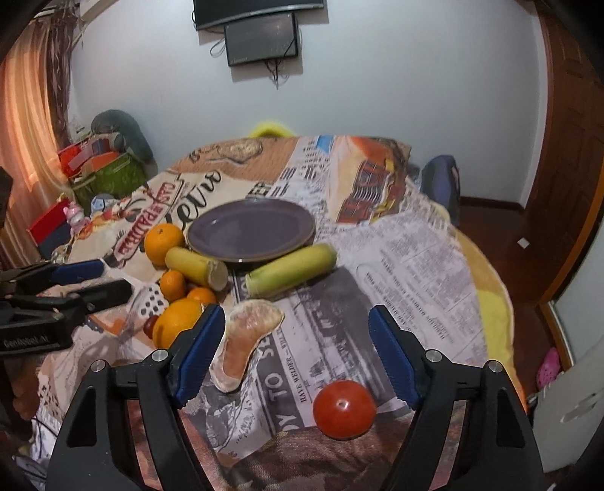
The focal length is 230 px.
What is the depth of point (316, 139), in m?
0.614
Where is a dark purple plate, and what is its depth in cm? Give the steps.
Position in the image: (250, 229)
Edges: (187, 234), (314, 226)
Apparent size = sqrt((314 - 187)^2 + (234 - 226)^2) = 127 px
Actual size ≈ 19.0 cm
Depth = focal length * actual size / apparent size = 230 * 19.0 / 127 = 34.4 cm
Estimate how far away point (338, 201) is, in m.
0.409
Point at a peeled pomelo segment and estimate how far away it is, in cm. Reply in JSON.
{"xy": [252, 319], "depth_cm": 22.0}
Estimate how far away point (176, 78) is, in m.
1.029
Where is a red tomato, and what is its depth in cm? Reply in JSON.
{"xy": [344, 409], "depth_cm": 13.1}
